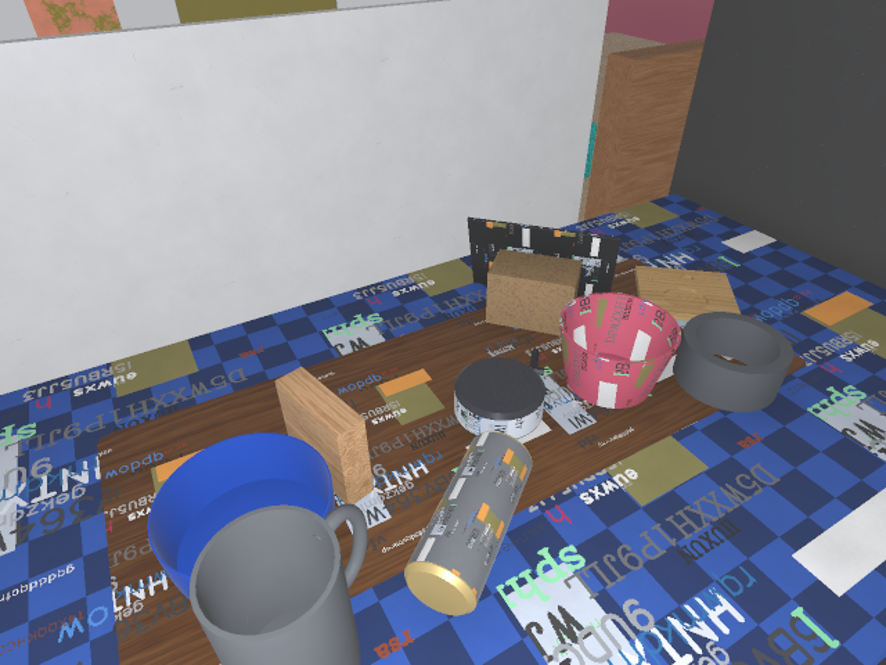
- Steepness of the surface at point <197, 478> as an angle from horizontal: 87 deg
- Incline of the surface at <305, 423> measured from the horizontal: 90 deg
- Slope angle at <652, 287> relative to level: 0 deg
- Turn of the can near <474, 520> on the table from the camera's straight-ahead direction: 24 deg
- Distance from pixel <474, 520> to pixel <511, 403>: 5.5 in
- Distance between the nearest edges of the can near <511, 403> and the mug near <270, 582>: 6.2 in
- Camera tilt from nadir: 53 deg
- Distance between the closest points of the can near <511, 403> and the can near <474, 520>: 1.1 in
